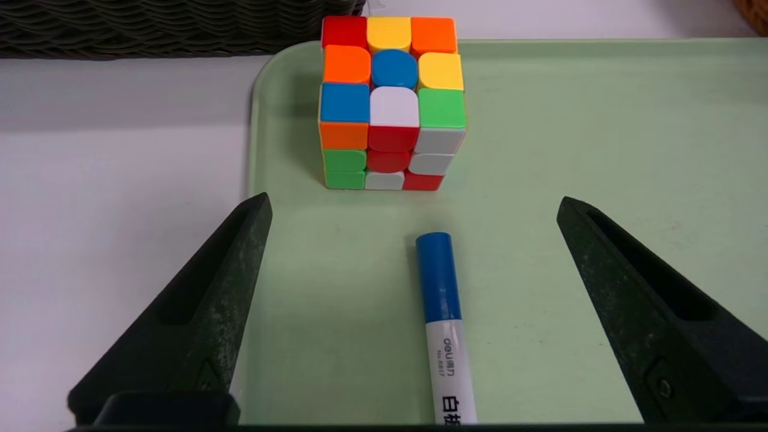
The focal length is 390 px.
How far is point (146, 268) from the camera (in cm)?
17.2
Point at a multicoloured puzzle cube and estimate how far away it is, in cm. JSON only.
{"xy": [393, 114], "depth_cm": 14.3}
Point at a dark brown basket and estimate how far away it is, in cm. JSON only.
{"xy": [62, 29], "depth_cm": 18.9}
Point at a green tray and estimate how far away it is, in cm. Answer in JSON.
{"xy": [620, 123], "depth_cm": 22.1}
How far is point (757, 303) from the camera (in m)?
0.184
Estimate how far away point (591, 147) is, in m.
0.213
